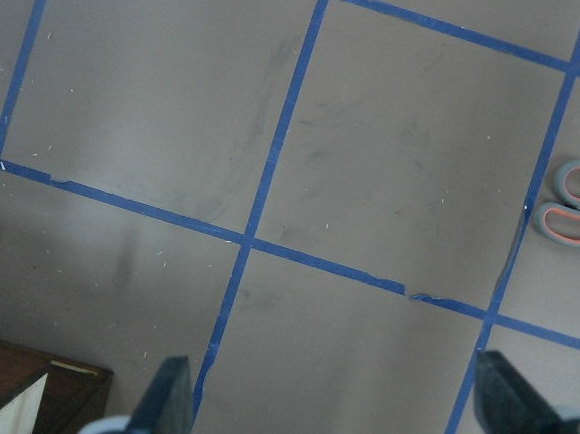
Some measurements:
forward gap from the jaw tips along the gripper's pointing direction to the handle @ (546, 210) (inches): 10.4
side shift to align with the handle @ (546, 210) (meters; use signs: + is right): +0.212
